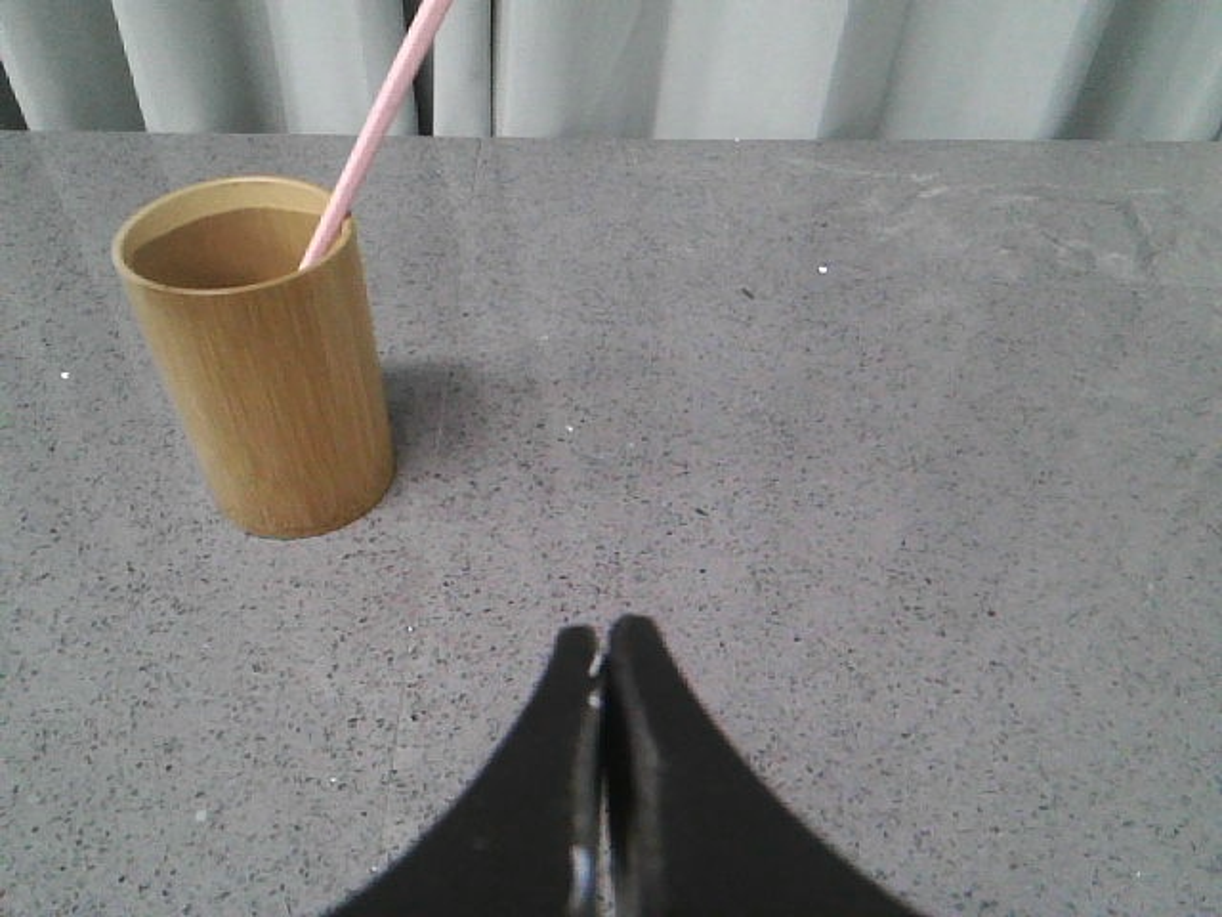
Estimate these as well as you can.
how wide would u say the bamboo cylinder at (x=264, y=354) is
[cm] Just about 7.9 cm.
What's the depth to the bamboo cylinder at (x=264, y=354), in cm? Looks like 33.1 cm.
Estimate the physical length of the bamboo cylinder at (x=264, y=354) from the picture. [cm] 14.6 cm.
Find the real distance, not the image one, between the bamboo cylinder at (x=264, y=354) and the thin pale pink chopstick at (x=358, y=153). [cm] My estimate is 7.8 cm.
